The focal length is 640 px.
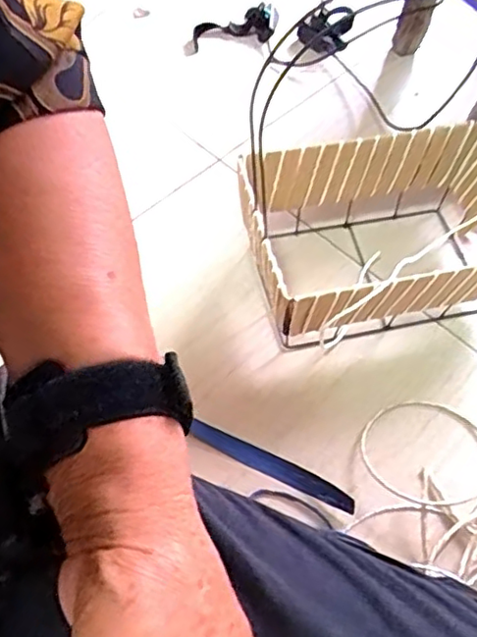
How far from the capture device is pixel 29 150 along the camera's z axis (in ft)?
0.785

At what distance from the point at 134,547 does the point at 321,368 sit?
2.084 ft

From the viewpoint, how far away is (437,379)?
0.807 metres

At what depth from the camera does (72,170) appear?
0.808 feet

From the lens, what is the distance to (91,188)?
249 millimetres

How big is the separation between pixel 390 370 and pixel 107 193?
2.046 ft

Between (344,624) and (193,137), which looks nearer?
(344,624)

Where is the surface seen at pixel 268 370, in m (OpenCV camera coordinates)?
(0.038, 0.067, 0.813)

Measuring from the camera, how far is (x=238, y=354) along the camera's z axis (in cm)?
84.1

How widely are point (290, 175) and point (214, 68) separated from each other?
0.363 meters

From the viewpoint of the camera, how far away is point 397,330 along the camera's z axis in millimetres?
850

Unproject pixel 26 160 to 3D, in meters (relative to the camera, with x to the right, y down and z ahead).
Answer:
(-0.078, -0.058, 0.238)

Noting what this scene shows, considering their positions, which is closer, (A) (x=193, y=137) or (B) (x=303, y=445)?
(B) (x=303, y=445)

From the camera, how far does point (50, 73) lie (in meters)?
0.248

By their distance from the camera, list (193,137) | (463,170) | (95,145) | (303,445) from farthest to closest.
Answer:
(193,137)
(463,170)
(303,445)
(95,145)

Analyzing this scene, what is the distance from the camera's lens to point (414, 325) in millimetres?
859

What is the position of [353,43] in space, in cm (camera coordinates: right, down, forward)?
(20.3, -48.2, 114.8)

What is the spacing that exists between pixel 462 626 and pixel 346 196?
0.693m

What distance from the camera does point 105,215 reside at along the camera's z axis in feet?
0.813

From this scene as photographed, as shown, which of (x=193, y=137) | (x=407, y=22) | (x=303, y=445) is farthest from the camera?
(x=407, y=22)

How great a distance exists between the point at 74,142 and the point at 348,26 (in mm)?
996

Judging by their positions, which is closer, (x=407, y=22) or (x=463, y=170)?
(x=463, y=170)

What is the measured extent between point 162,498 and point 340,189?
28.90 inches
